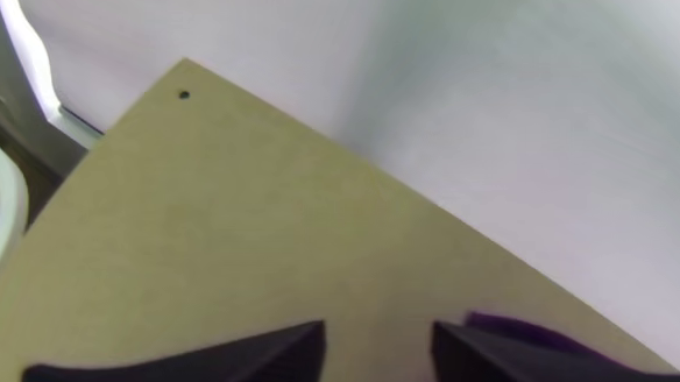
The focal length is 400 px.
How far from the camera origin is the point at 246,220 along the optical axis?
21.4 cm

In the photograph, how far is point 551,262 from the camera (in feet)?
1.127

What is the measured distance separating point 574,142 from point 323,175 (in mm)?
171

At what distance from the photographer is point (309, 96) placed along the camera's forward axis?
0.323 meters

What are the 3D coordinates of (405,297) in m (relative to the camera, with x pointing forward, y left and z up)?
(0.215, -0.036, -0.059)

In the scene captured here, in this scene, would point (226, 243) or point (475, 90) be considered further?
point (475, 90)

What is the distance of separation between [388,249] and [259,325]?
0.084 meters

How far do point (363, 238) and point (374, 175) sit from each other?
4.3 centimetres

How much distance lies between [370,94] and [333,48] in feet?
0.151

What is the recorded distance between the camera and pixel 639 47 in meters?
0.168

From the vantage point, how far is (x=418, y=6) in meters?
0.222

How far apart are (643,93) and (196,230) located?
0.887 ft

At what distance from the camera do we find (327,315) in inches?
7.88

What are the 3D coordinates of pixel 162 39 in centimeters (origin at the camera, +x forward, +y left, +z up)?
(33.8, 17.0, 14.7)

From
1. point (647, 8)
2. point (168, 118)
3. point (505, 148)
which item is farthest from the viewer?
point (505, 148)

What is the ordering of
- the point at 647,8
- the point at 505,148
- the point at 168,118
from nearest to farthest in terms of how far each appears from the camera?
the point at 647,8
the point at 168,118
the point at 505,148

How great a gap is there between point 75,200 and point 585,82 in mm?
306

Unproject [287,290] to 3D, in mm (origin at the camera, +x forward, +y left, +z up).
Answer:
(202, 28, -51)

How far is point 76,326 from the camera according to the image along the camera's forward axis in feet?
0.539

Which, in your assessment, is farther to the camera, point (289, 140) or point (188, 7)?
point (188, 7)

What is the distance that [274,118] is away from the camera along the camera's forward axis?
0.249 m

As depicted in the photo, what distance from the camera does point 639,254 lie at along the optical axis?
27.9 centimetres

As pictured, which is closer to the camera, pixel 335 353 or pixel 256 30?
pixel 335 353
